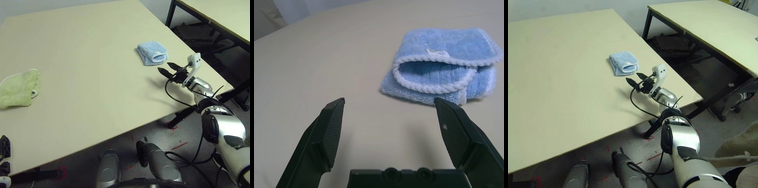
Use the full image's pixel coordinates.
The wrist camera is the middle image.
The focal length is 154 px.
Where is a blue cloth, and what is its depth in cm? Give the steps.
Location: (445, 65)
Edges: (392, 66), (494, 66)
Apparent span = 494 - 392 = 102 px
Actual span ~ 11.8 cm
Depth = focal length * actual span / apparent span = 154 * 11.8 / 102 = 17.8 cm
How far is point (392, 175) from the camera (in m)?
0.066
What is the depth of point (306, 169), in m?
0.071
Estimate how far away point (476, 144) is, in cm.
7.5
